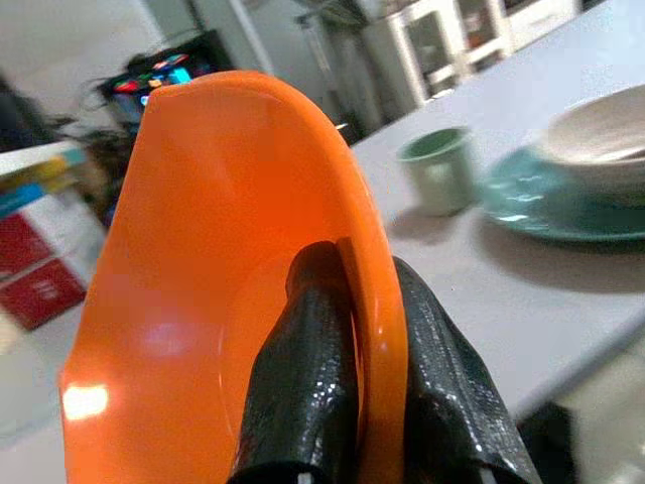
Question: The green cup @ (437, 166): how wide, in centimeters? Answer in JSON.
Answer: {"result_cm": 6.8}

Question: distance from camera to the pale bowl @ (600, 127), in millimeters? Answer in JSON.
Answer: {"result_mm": 367}

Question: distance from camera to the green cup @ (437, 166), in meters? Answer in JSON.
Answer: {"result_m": 0.432}

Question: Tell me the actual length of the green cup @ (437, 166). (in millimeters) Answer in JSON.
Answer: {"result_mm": 96}

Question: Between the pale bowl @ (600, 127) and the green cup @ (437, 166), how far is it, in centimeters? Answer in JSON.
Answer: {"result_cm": 14.6}

